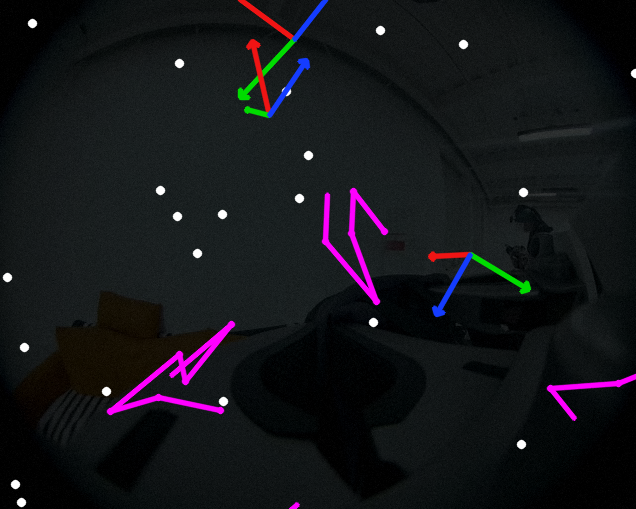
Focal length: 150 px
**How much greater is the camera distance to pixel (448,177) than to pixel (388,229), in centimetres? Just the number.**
97.8

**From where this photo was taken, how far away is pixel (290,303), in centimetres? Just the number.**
75.4

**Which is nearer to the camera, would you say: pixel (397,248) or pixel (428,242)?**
pixel (397,248)

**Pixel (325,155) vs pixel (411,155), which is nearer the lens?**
pixel (325,155)

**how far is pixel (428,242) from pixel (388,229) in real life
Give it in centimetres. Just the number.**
79.4

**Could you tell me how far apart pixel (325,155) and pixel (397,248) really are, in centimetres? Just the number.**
67.1

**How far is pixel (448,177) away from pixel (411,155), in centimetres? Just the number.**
147.5

